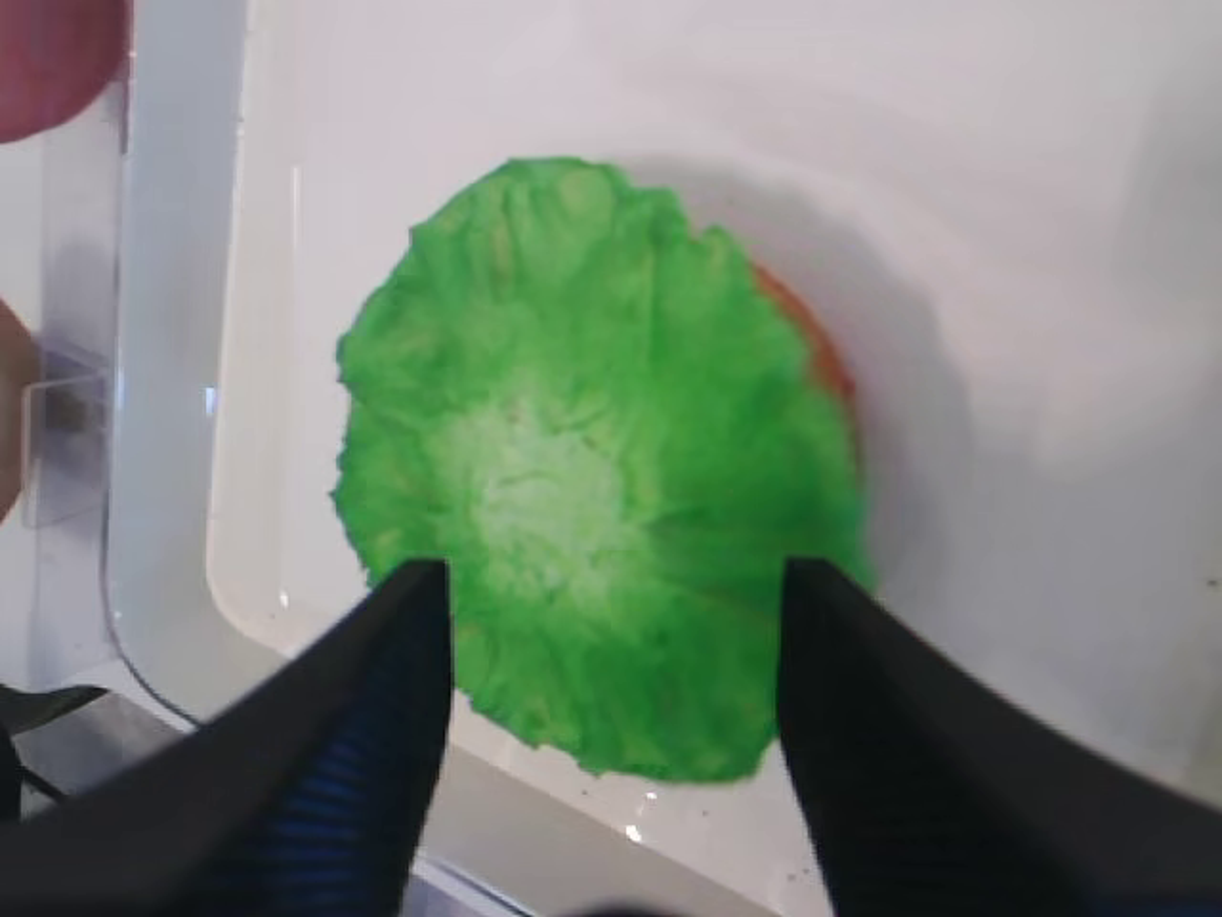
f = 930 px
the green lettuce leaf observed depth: 6 inches
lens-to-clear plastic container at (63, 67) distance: 9 inches
